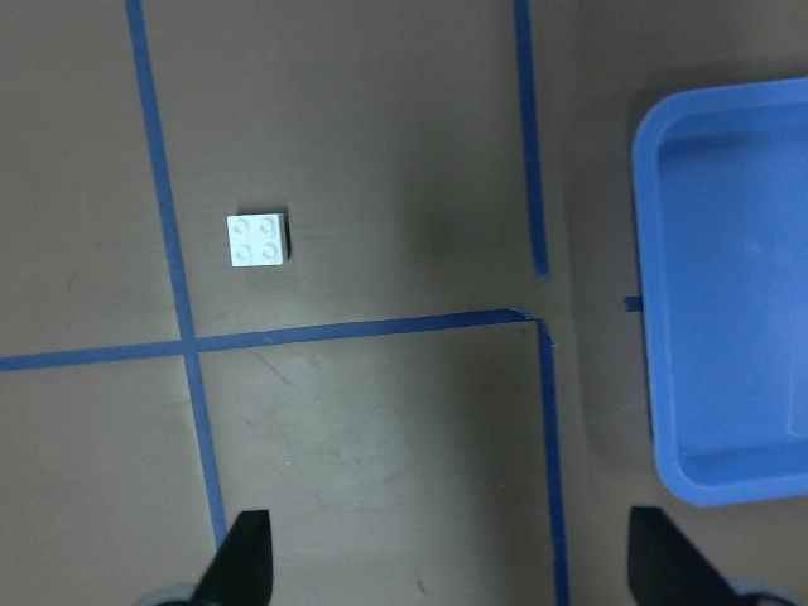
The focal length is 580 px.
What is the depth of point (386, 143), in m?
0.359
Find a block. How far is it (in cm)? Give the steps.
Location: (256, 236)
Opposite edges: (230, 241), (286, 238)
Apparent span = sqrt((286 - 230)^2 + (241 - 238)^2) = 56 px
True span: about 3.5 cm
Distance = focal length * true span / apparent span = 580 * 3.5 / 56 = 36.2 cm
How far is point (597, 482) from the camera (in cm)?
39.9
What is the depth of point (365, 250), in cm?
37.1
